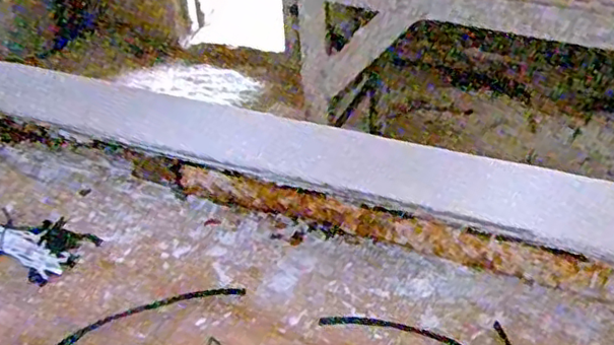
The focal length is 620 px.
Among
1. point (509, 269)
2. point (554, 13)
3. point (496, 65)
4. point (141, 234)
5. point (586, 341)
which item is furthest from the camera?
point (496, 65)

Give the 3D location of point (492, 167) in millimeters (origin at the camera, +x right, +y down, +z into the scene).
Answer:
(253, -6, 828)

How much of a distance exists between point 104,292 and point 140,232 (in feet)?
0.304

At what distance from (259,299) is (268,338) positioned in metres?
0.050

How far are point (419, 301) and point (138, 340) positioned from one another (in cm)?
26.0

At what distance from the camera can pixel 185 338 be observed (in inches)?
21.68

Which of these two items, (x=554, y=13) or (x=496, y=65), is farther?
(x=496, y=65)

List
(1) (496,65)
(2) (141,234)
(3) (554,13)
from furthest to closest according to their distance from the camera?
1. (1) (496,65)
2. (3) (554,13)
3. (2) (141,234)

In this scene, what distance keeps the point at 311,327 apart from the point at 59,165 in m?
0.411

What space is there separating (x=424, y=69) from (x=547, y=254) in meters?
1.046

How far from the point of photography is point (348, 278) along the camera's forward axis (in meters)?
0.609

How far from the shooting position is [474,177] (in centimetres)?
83.3

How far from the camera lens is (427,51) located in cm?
153.1

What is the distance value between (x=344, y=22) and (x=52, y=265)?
1.138m

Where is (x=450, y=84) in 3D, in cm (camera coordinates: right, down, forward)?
(36.2, -22.0, 155.1)

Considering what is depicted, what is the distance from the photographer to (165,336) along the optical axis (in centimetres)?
55.1

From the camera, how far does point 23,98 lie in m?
1.041

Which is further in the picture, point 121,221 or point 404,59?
point 404,59

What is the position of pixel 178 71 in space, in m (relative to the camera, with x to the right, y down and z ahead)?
(-0.575, -0.450, 2.841)

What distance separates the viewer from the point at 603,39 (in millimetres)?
1317

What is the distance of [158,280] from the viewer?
24.12 inches

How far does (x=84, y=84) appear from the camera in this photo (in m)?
1.057

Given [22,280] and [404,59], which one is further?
[404,59]
